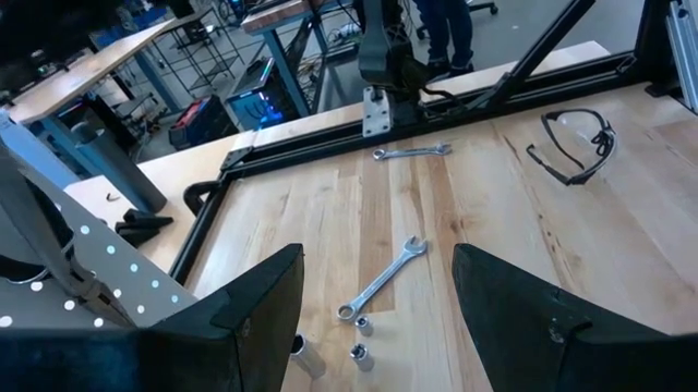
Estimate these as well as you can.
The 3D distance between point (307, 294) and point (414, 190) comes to 210 mm.
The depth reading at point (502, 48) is 2334 mm.
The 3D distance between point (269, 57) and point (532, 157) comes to 2086 mm.
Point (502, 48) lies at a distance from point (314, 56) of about 1420 mm.
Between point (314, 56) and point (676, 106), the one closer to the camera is point (676, 106).
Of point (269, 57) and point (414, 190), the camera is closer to point (414, 190).
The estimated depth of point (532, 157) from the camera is 482 mm.
